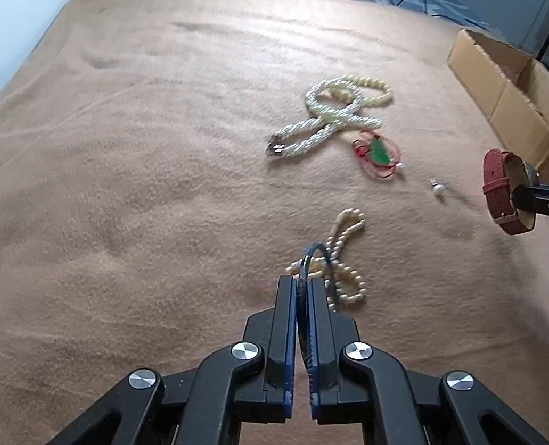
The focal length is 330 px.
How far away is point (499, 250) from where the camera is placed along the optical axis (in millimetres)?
220

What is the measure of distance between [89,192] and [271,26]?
323mm

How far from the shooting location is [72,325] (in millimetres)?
162

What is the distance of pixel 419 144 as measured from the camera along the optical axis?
0.913 ft

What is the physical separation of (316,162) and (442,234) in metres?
0.112

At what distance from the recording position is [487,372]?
0.545ft

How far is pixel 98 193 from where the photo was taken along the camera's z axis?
212mm

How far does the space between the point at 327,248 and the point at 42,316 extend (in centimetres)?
19.0

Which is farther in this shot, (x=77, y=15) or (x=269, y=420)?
(x=77, y=15)

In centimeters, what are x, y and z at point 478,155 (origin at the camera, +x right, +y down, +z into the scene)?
(20.6, -6.6, 28.2)

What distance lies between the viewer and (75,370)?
14.8 centimetres

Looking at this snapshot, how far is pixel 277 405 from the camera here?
0.068m

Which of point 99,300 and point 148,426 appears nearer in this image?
point 148,426

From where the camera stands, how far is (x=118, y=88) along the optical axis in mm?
279

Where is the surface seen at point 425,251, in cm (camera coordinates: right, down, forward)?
(10.6, 2.2, 21.4)

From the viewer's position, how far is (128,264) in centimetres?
18.9

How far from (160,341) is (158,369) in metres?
0.016

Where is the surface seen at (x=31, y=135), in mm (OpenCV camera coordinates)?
(-226, -75, 234)

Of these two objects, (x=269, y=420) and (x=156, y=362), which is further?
(x=156, y=362)

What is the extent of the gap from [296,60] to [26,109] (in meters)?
0.302

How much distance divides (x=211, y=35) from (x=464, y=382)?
41.5 centimetres

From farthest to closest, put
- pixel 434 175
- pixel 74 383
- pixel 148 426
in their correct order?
pixel 434 175 → pixel 74 383 → pixel 148 426

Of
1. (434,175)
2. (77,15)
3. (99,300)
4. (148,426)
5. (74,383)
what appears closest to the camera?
(148,426)
